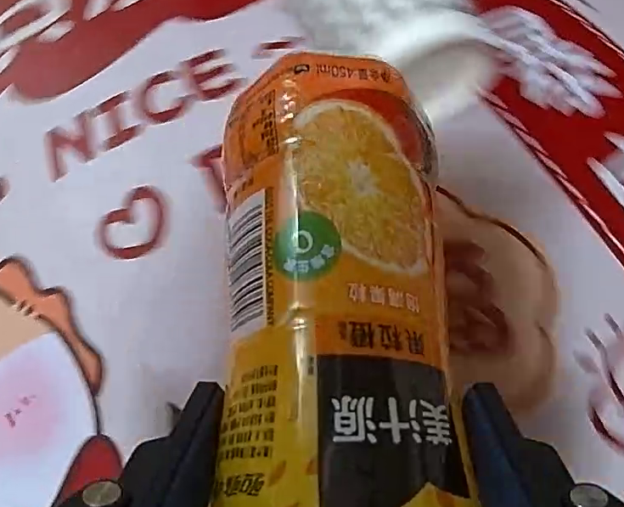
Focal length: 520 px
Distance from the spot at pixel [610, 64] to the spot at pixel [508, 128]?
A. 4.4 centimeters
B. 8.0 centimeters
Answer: B
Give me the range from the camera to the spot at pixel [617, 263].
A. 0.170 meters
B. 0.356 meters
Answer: A
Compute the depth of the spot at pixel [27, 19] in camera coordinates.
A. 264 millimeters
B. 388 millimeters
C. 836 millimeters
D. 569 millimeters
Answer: A
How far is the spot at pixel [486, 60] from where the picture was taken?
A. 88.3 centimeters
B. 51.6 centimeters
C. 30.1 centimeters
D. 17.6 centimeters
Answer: D
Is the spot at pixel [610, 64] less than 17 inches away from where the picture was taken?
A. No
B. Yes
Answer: B
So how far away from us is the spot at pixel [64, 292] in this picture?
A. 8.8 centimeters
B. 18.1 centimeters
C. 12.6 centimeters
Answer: B
